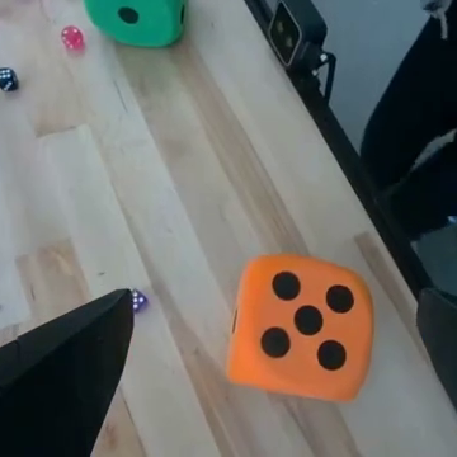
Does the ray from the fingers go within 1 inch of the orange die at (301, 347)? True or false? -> false
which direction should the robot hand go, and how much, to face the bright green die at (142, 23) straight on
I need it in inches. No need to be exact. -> left 4 inches and up 4 inches
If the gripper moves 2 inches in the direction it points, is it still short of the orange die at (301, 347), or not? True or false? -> true
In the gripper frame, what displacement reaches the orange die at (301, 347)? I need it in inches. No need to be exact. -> right 1 inch, down 3 inches and forward 4 inches
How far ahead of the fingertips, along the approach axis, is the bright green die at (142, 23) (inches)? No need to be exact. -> about 12 inches
